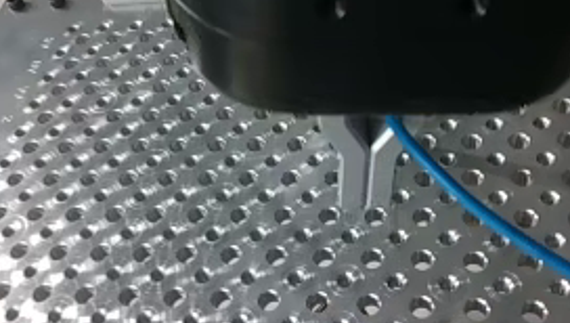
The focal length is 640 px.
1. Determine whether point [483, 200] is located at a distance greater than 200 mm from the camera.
yes
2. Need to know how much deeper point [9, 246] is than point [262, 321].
approximately 50 mm
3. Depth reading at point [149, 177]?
approximately 307 mm
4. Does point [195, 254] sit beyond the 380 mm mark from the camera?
no
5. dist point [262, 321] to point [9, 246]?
approximately 130 mm
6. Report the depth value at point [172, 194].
approximately 297 mm
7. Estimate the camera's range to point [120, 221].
approximately 294 mm
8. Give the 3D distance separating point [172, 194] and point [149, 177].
approximately 17 mm
